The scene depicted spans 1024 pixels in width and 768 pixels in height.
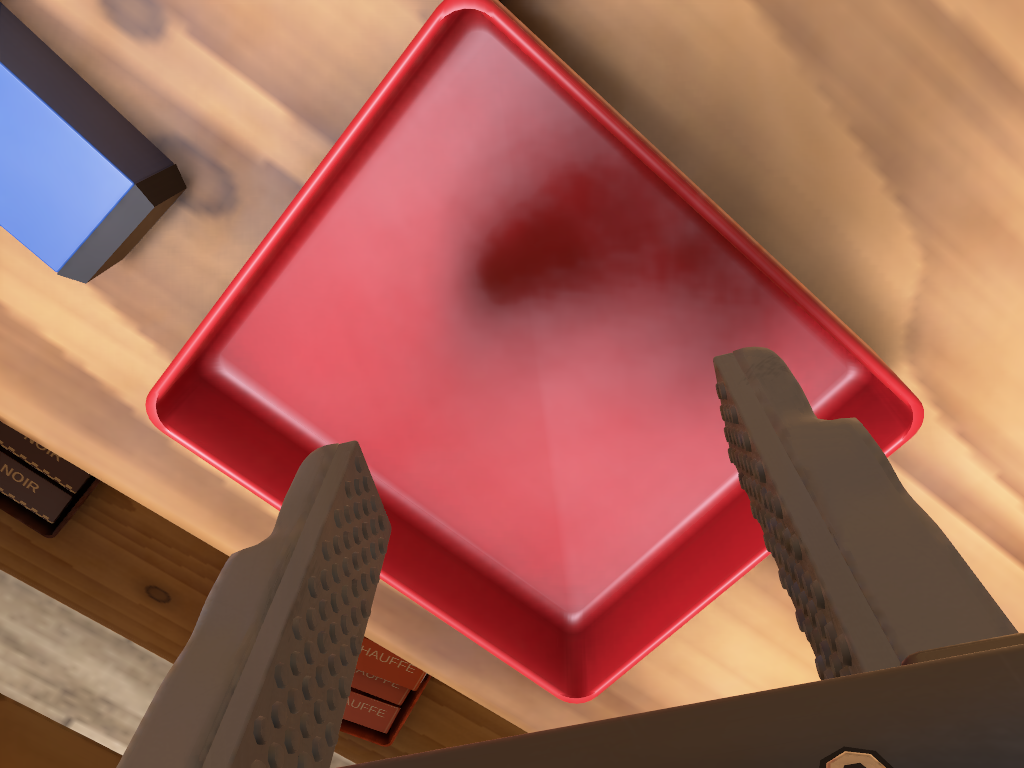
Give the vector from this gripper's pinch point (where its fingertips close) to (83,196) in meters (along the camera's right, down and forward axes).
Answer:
(-0.106, -0.055, 0.048)

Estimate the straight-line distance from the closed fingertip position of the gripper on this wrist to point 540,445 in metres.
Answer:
0.097

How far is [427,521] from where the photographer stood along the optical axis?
26.1 cm

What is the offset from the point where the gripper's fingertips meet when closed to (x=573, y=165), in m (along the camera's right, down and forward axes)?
(0.010, -0.066, 0.063)

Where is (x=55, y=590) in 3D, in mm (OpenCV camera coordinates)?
(-446, 202, 836)

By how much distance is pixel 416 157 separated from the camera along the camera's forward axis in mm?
215

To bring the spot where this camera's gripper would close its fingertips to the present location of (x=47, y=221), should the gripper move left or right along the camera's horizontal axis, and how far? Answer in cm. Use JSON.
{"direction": "left", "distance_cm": 11.6}

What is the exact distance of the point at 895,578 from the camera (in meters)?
0.086

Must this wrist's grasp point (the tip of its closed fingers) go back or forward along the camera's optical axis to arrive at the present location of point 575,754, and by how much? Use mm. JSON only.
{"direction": "back", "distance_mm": 91}

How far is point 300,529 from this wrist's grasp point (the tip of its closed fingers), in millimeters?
46

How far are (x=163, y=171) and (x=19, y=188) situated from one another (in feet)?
0.105

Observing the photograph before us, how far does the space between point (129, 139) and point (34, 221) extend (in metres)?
0.030

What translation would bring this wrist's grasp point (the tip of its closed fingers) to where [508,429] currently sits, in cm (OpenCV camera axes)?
(-0.7, 0.2, 9.5)

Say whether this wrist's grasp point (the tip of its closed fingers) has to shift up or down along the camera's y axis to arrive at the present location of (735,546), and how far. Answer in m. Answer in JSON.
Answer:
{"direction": "down", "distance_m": 0.034}

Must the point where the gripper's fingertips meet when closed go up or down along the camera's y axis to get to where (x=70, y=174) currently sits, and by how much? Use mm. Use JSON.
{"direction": "up", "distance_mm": 60}

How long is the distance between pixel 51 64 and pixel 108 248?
0.046m

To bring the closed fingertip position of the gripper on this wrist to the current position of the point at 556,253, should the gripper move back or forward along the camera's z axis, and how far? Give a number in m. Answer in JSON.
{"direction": "forward", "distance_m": 0.073}

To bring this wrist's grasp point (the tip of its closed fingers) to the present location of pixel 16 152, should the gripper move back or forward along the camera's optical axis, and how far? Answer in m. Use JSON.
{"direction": "forward", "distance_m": 0.044}

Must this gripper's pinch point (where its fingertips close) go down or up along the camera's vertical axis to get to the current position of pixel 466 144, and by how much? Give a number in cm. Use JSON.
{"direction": "up", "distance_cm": 7.1}

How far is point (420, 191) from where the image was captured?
8.62 inches
